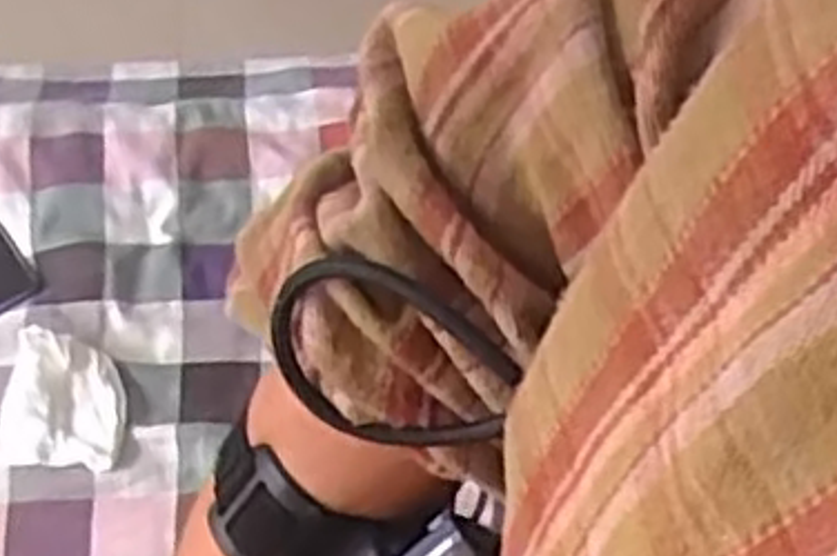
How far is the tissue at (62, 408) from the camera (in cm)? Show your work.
Endpoints: (62, 330), (62, 468)
True span: about 8.8 cm
Apparent span = 468 - 330 = 138 px
Focal length: about 1340 px
Distance from the camera = focal length * true span / apparent span = 1340 * 8.8 / 138 = 85.4 cm
